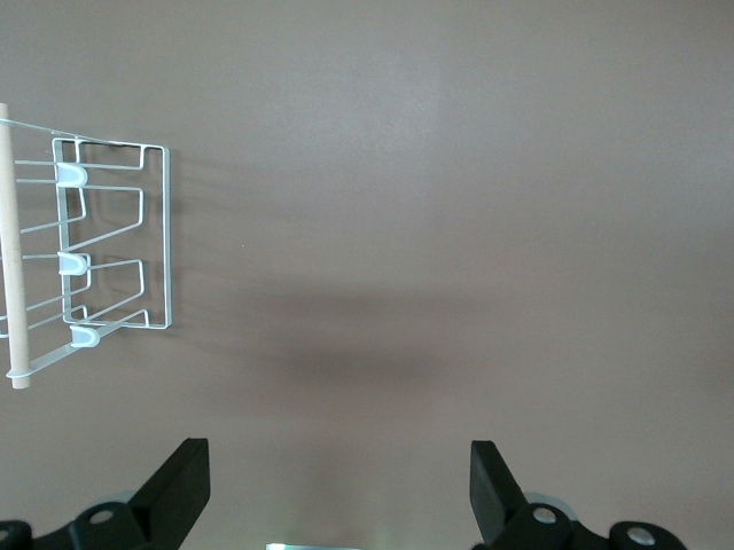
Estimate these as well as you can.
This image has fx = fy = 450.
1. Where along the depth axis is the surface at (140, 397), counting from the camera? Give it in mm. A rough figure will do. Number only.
599
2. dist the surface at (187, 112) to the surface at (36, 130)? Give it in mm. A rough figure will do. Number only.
183
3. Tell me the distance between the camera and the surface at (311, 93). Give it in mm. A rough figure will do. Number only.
518
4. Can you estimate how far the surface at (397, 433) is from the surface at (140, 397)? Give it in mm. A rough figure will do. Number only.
354
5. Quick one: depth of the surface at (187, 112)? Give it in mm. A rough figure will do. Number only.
522
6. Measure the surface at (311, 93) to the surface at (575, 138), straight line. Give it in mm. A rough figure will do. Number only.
319
